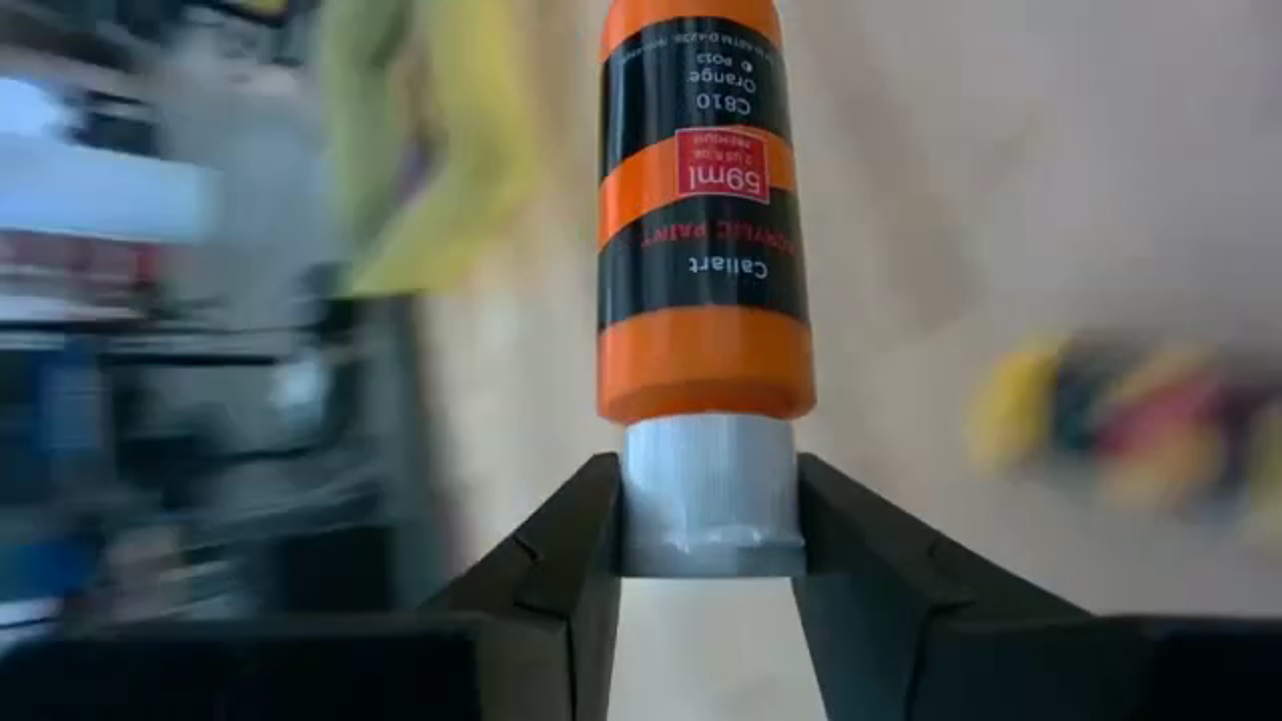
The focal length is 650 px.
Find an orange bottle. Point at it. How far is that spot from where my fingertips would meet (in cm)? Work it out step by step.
Where the fingertips would meet: pixel (706, 479), depth ~ 11.0 cm
Orange bottle: pixel (706, 373), depth ~ 8.7 cm
Forward = object depth - fingertip depth = 8.7 - 11.0 = -2.3 cm
Right of the fingertips ~ -0.2 cm
Down from the fingertips ~ -1.8 cm
Total distance = sqrt(forward**2 + right**2 + down**2) = sqrt((-2.3)**2 + (-0.2)**2 + (-1.8)**2) = 2.9 cm
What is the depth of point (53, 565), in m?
2.522
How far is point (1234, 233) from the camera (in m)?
0.166
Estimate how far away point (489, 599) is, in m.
0.061
